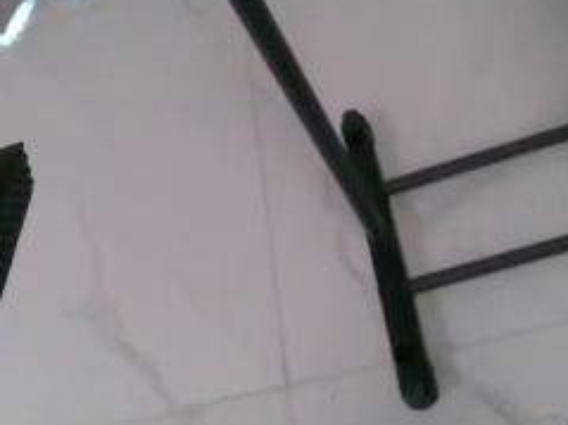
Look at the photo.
Prompt: Tell me the distance from the camera to the spot at pixel (236, 364). In inches, please. Digits only.
Response: 37.4

Prompt: Tell me the distance from the camera to the spot at pixel (205, 274). In inches, please. Digits only.
Response: 40.5

Prompt: Tell me the distance from the camera to the spot at pixel (476, 3). In inches, please. Digits only.
Response: 43.4

Prompt: Tell me the distance from the camera to the spot at pixel (129, 345). In inches, please. Digits only.
Response: 39.9

Prompt: Tell me the distance from the camera to the spot at pixel (48, 385). In inches, please. Digits only.
Response: 40.2

Prompt: Tell me the distance from the camera to the spot at pixel (200, 172). In inches, please. Digits only.
Response: 44.0

Prompt: Can you tell if the spot at pixel (150, 65) is more than 30 in away from the camera?
Response: Yes

